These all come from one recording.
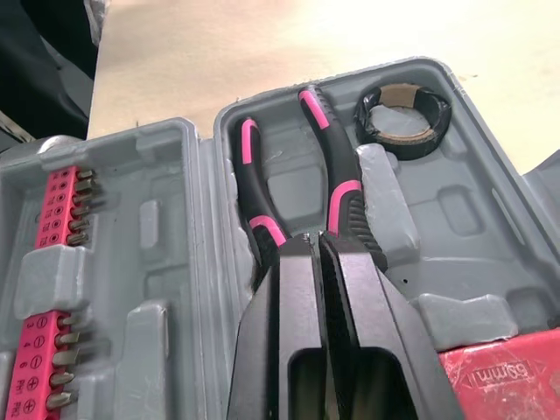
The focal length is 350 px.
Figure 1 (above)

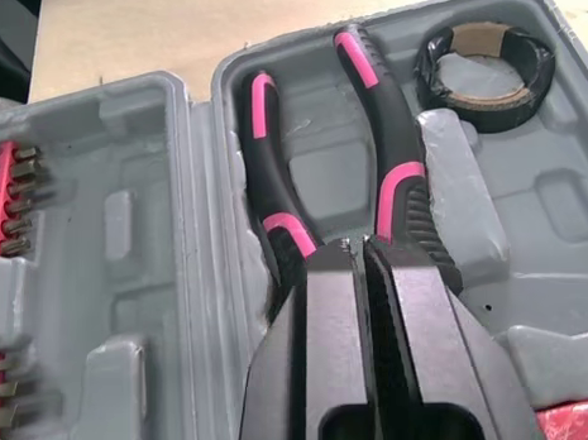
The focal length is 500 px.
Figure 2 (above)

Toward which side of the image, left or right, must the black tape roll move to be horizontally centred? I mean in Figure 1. Left
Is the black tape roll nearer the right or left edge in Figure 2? Right
